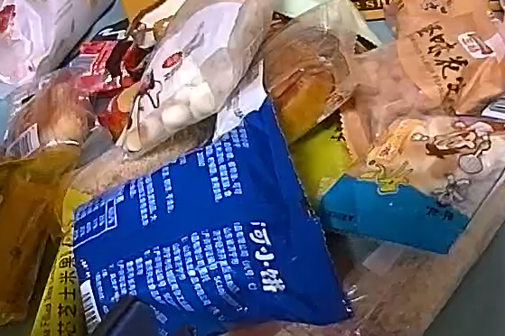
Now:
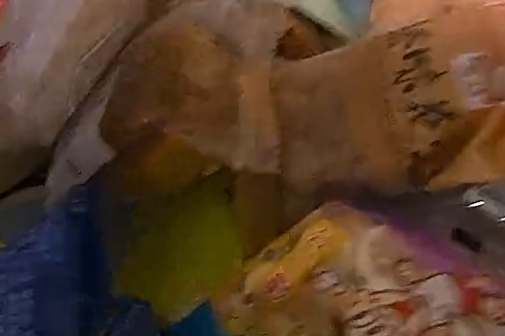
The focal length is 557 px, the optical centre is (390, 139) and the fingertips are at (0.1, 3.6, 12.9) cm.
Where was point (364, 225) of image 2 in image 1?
[429, 117]
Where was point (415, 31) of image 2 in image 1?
[432, 27]
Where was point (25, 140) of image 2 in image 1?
[198, 111]
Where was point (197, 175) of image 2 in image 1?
[316, 121]
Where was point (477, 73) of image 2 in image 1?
[474, 41]
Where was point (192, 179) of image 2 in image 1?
[313, 125]
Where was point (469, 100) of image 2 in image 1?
[473, 54]
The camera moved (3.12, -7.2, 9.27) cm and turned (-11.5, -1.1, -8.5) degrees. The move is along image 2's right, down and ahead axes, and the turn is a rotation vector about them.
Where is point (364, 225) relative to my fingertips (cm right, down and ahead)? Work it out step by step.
Match in image 1: (429, 117)
Lens distortion: small
Corrected for the turn = (429, 117) rotated by (11.5, 1.1, 8.5) degrees = (452, 10)
Parallax in y = 10 - 225 = -215 px
Pixels from centre = 10 - 139 = -129 px
Depth = (focal length * move down - pixels from centre * move ahead) / parallax = (557 * (-7.2) - (-129) * 9.27) / (-215) = (-4010.4 - (-1195.83)) / (-215) = -2814.57 / (-215) = 13.1 cm
Right of the camera = (x - centre x) * depth / focal length = (364 - 390) * 13.1 / 557 = -0.6 cm
Down from the camera = (y - centre y) * depth / focal length = (225 - 139) * 13.1 / 557 = 2.0 cm
Offset = (right, down, depth) - fingertips = (-0.6, 2.0, 13.1) - (0.1, 3.6, 12.9) = (-0.7, -1.6, 0.2) cm
Would closing now pinch that exact spot? maybe
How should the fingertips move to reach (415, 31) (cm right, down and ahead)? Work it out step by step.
Match in image 1: (432, 27)
Lens distortion: small
Corrected for the turn = (432, 27) rotated by (11.5, 1.1, 8.5) degrees = (472, -87)
Parallax in y = -87 - 31 = -118 px
Pixels from centre = -87 - 139 = -226 px
Depth = (focal length * move down - pixels from centre * move ahead) / parallax = (557 * (-7.2) - (-226) * 9.27) / (-118) = (-4010.4 - (-2095.02)) / (-118) = -1915.38 / (-118) = 16.2 cm
Right of the camera = (x - centre x) * depth / focal length = (415 - 390) * 16.2 / 557 = 0.7 cm
Down from the camera = (y - centre y) * depth / focal length = (31 - 139) * 16.2 / 557 = -3.1 cm
Offset = (right, down, depth) - fingertips = (0.7, -3.1, 16.2) - (0.1, 3.6, 12.9) = (0.6, -6.7, 3.3) cm
Would closing now pinch that exact spot? no
